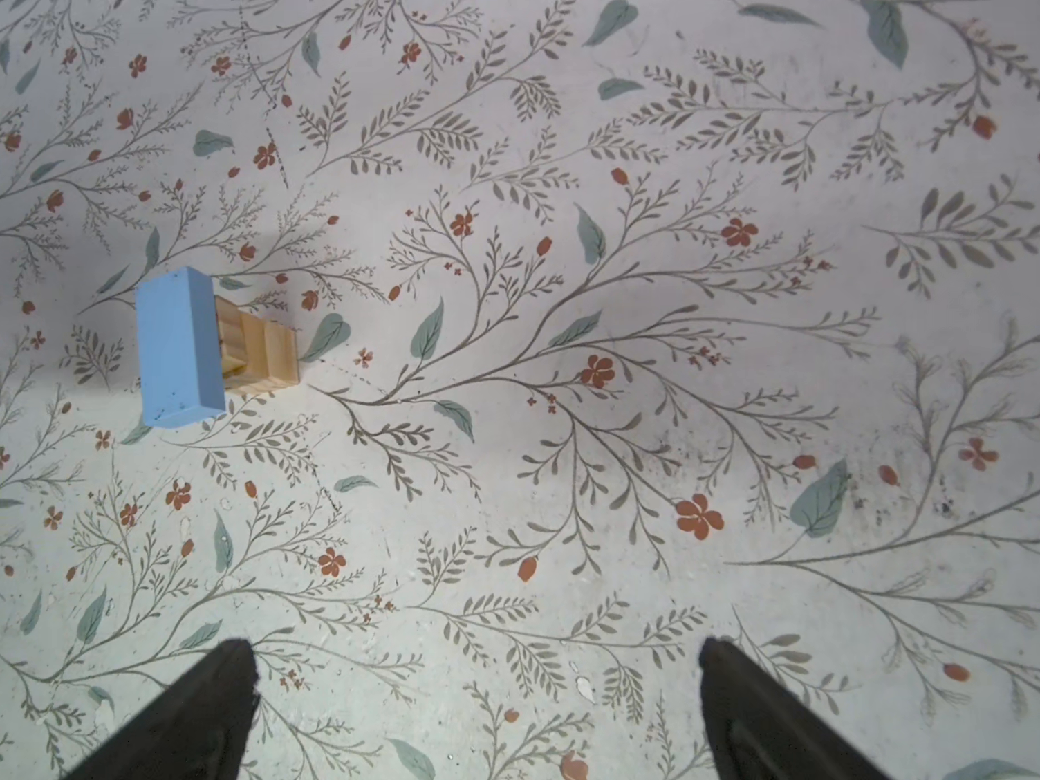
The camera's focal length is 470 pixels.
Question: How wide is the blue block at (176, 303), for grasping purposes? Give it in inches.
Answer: ~1.3 in

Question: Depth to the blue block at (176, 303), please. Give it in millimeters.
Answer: ~198 mm

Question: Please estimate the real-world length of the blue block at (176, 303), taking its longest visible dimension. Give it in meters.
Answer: ~0.063 m

